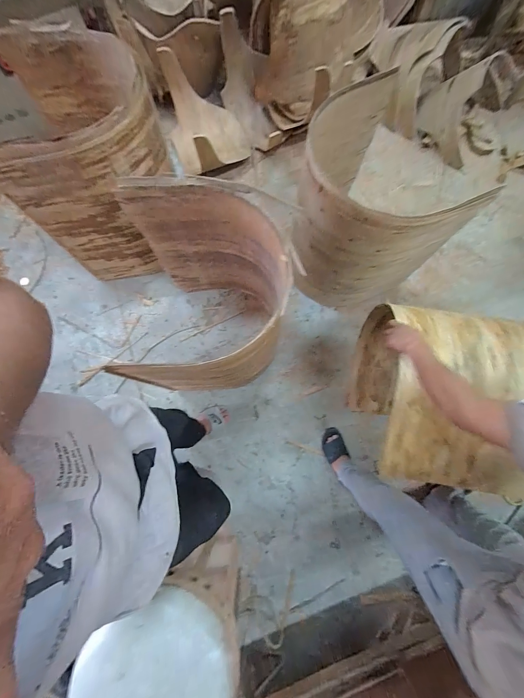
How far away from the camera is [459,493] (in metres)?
1.130

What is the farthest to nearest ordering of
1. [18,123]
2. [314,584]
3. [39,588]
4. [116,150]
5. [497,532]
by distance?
1. [18,123]
2. [314,584]
3. [116,150]
4. [497,532]
5. [39,588]

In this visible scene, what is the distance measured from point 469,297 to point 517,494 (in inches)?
41.80

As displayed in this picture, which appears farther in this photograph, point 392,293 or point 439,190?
point 439,190

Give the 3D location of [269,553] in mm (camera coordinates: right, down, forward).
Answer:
(30, 853, 1149)

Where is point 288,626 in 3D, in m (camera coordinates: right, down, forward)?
(0.104, 1.092, 1.083)

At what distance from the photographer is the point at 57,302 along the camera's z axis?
1.389m

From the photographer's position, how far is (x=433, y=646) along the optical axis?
82.6cm

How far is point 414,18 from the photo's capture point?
1763 millimetres

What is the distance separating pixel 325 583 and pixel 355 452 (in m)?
0.532

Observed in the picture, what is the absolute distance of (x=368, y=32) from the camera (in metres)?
1.805

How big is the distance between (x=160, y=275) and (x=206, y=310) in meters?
0.303

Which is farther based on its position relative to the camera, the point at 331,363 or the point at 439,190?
the point at 439,190

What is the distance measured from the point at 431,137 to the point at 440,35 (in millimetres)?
454

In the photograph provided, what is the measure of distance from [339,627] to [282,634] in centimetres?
22.9

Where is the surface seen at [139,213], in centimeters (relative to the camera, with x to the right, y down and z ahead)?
(-40.3, -44.6, 91.0)

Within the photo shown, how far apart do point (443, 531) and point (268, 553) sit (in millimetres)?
726

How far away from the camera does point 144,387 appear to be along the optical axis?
130.2cm

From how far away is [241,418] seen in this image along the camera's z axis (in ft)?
4.234

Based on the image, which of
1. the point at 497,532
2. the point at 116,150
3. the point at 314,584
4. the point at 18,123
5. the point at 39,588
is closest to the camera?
the point at 39,588

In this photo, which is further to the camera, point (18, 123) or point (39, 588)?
point (18, 123)

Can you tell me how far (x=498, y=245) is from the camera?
1.600 m

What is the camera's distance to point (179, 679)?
558 millimetres
